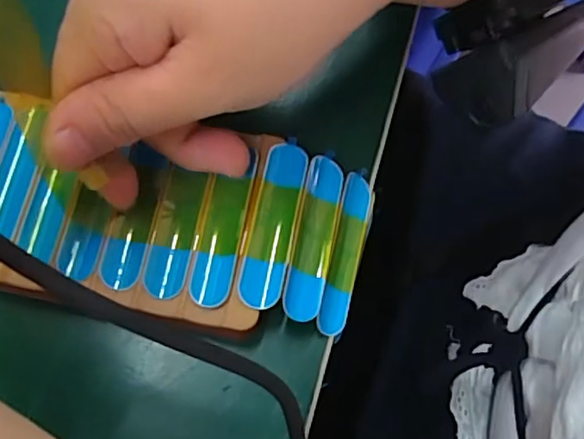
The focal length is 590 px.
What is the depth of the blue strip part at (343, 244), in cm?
21.5
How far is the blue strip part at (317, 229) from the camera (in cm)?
20.9
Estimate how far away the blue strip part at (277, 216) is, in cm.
20.6
